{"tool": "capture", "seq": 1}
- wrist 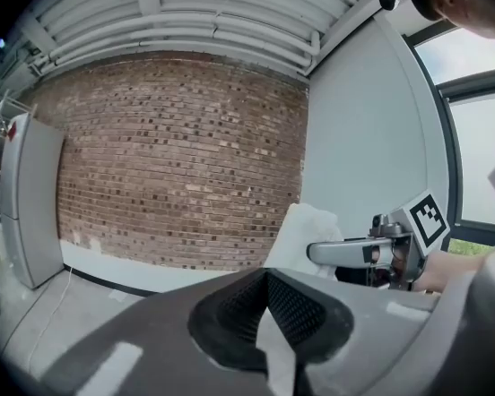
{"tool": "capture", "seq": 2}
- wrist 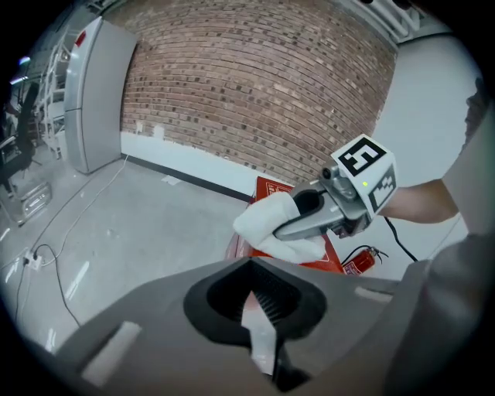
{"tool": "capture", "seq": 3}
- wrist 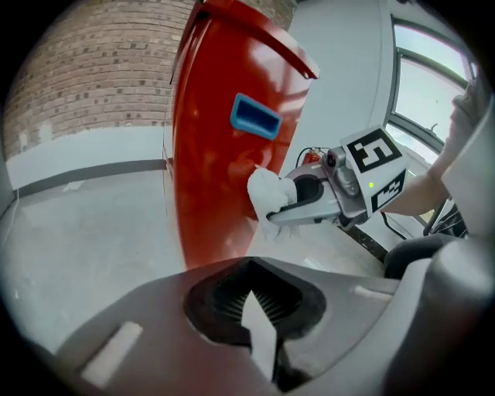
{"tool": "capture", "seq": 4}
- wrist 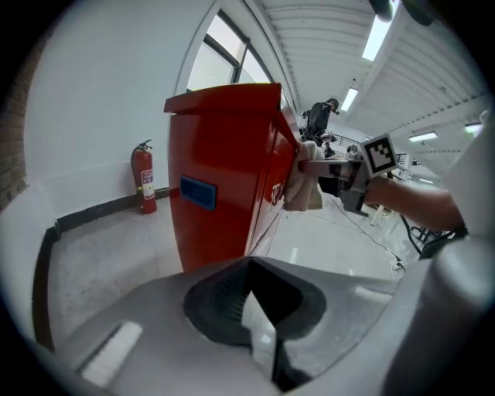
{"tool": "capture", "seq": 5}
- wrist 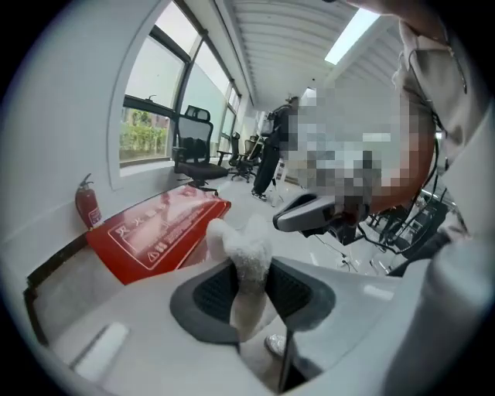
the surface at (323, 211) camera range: 0.139 m
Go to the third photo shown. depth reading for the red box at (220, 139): 0.115 m
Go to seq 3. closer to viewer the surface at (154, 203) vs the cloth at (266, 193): the cloth at (266, 193)
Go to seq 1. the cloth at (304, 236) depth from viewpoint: 0.165 m
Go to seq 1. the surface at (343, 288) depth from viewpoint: 0.059 m
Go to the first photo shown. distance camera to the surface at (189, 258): 1.120 m
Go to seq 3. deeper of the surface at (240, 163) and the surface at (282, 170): the surface at (282, 170)
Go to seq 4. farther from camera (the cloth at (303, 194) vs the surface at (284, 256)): the surface at (284, 256)
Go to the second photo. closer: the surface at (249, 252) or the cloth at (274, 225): the cloth at (274, 225)
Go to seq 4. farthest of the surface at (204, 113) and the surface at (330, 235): the surface at (330, 235)
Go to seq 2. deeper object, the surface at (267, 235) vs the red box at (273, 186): the red box at (273, 186)
